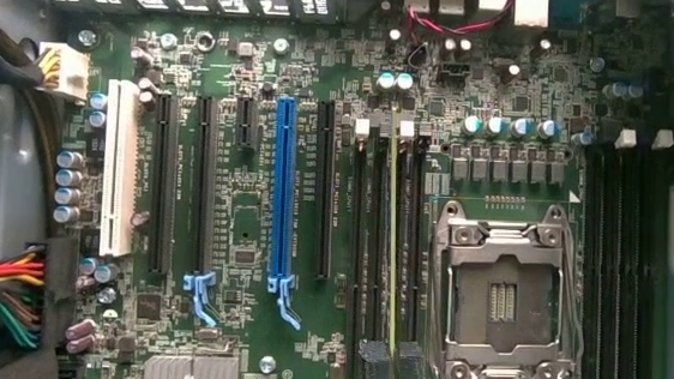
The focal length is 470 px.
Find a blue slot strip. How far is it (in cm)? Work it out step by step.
Location: (282, 210)
Edges: (280, 98), (284, 319)
Size in pixels = √((284 - 280)² + (319 - 98)²) = 221 px
True size ≈ 11.0 cm
Distance = focal length · true size / size in pixels = 470 · 11.0 / 221 = 23.4 cm
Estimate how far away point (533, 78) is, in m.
0.257
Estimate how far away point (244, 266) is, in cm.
24.5
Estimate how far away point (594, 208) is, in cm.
25.1
